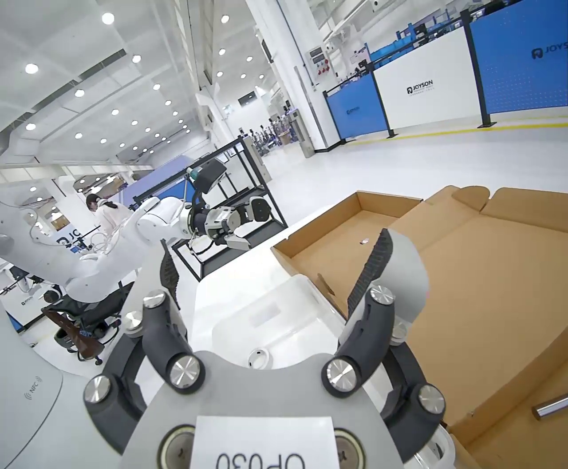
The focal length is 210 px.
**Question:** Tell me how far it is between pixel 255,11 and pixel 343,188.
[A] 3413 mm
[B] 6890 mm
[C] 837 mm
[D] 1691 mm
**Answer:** [A] 3413 mm

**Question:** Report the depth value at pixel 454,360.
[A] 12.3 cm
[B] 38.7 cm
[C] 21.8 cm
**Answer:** [C] 21.8 cm

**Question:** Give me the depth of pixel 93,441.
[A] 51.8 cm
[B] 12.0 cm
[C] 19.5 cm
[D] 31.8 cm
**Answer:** [D] 31.8 cm

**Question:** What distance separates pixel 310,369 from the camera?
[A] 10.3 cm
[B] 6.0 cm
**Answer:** [B] 6.0 cm

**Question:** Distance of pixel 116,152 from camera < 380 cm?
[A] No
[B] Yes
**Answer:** [A] No

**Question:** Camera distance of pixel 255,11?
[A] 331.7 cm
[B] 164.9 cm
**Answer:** [A] 331.7 cm

